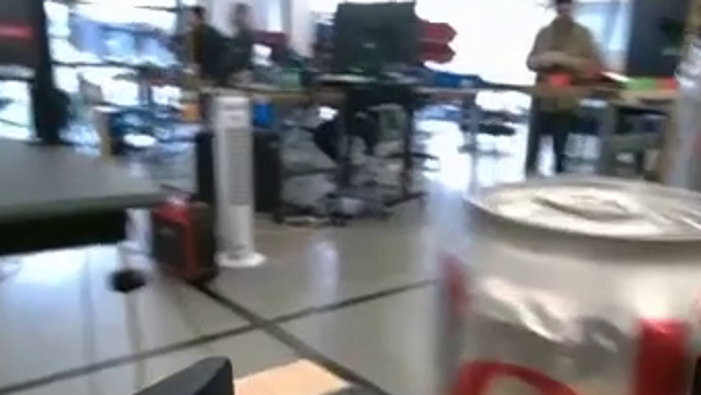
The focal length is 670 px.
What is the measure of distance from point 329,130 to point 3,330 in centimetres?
273.2

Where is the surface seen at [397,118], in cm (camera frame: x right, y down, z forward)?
(37.1, -58.7, 512.9)

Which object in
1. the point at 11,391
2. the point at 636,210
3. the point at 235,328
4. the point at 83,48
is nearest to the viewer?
the point at 636,210

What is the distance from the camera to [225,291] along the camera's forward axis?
133.00 inches

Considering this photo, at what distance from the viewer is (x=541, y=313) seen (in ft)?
0.370

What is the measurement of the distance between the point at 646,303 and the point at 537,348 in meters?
0.020

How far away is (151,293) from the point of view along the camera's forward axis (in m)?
3.333

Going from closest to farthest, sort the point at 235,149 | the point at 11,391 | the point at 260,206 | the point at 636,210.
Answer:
the point at 636,210 < the point at 11,391 < the point at 235,149 < the point at 260,206

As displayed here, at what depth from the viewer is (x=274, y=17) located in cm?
545.1

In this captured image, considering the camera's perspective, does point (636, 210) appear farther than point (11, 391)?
No

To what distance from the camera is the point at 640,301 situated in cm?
10.7

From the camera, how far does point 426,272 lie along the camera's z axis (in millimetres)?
3703

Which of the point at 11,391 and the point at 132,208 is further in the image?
the point at 11,391

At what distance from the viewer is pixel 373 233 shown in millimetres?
4440

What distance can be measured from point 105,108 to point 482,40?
290.5 centimetres

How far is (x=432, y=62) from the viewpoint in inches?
205.71

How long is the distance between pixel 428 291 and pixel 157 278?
55.45 inches

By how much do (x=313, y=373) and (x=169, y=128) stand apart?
4.728 meters

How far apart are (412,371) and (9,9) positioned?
2089 mm

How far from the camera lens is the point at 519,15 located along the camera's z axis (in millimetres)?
5149

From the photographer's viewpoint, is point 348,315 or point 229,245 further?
point 229,245

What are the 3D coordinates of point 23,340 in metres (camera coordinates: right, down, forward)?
(-1.330, 0.591, 2.795)

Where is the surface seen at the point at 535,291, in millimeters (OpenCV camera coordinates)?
(33, 17, 115)
